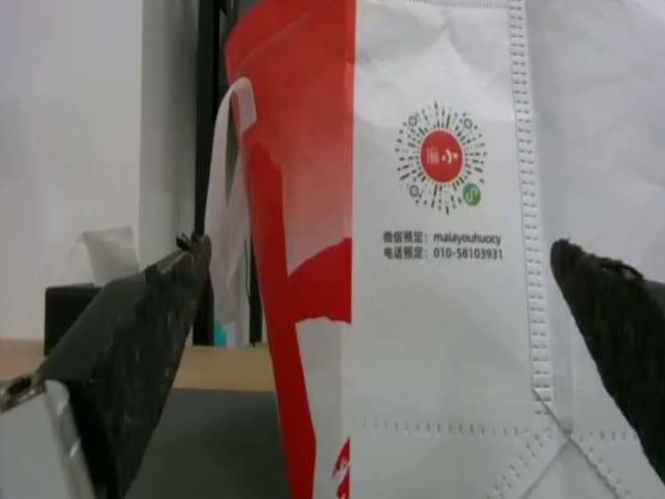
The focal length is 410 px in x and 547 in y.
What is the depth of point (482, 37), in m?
0.216
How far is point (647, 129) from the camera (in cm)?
20.1
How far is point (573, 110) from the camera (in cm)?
20.5
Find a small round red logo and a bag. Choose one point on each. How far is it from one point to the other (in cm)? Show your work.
Small round red logo: pixel (442, 153), depth: about 20.4 cm
Bag: pixel (439, 385), depth: about 18.8 cm
Gap across the image: about 8.4 cm
Depth gap = 20.4 - 18.8 = 1.6 cm
Straight-line distance = sqrt(gap across the image^2 + depth gap^2) = sqrt(8.4^2 + 1.6^2) = 8.6 cm
